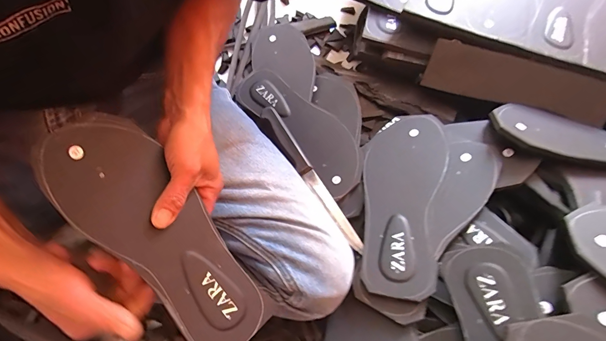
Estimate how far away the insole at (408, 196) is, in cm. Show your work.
Edge pixels: (409, 115), (393, 298)
Real size ≈ 23.3 cm
Size in pixels = sqrt((409 - 393)^2 + (298 - 115)^2) = 184 px
Focal length ≈ 330 px
Depth = focal length * real size / size in pixels = 330 * 23.3 / 184 = 41.8 cm
